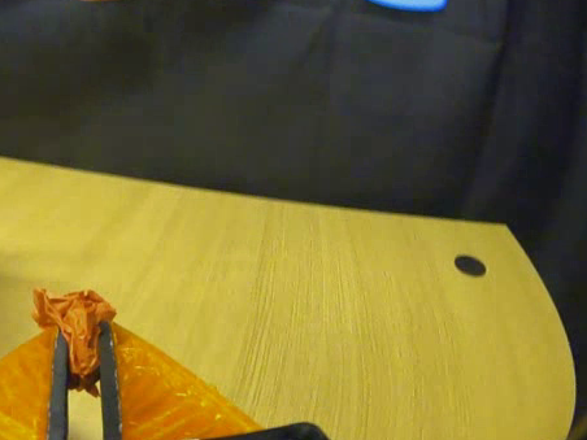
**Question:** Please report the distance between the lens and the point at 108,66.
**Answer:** Around 23.6 in

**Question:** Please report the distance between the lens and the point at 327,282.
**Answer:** Around 20.2 in

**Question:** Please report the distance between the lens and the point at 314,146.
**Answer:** Around 27.9 in

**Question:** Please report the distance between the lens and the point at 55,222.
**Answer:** Around 19.4 in

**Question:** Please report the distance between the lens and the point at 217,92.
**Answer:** Around 25.5 in

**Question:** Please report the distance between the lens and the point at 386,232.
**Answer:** Around 26.4 in

